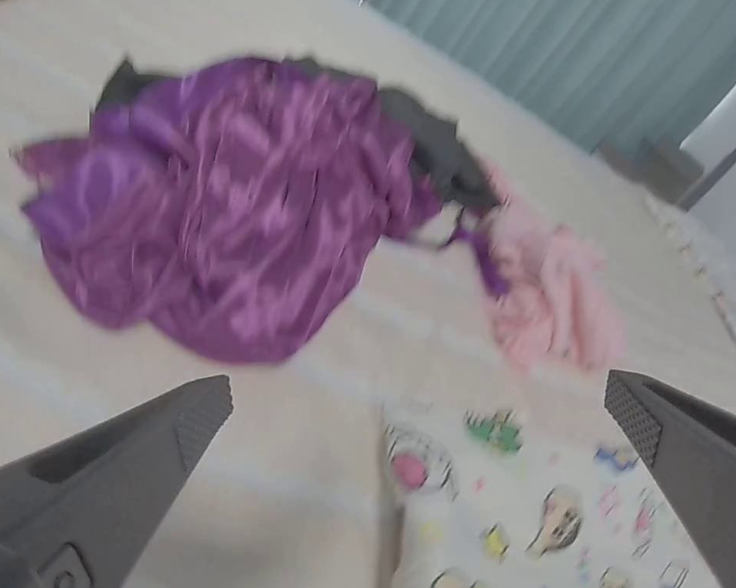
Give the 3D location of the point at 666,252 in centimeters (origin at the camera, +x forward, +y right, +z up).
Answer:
(98.6, 86.4, 7.8)

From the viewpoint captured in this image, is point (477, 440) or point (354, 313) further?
point (354, 313)

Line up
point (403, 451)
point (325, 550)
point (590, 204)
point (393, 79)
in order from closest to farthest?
point (325, 550) → point (403, 451) → point (393, 79) → point (590, 204)

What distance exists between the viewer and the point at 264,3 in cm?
60.3

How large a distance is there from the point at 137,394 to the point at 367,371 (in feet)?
0.505

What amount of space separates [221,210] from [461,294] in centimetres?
25.4

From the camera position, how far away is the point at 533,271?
0.413m

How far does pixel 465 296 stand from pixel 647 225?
1.024 m

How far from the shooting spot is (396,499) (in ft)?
0.759

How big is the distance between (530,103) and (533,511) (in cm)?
162.9

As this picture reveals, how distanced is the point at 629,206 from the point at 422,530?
4.105 ft

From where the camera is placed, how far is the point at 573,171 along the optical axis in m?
0.981

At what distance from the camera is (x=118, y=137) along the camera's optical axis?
236 mm

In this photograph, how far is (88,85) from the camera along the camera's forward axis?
0.295 metres

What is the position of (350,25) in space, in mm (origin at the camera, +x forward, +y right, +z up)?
(775, -53, 601)

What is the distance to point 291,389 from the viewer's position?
0.865ft

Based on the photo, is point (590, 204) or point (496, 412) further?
point (590, 204)

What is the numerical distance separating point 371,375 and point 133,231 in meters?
0.187

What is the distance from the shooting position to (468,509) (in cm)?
22.6

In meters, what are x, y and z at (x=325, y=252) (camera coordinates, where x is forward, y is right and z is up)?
(0.286, -0.031, 0.029)

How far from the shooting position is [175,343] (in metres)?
0.239

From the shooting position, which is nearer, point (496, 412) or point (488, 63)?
point (496, 412)

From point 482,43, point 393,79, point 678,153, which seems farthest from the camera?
point 678,153
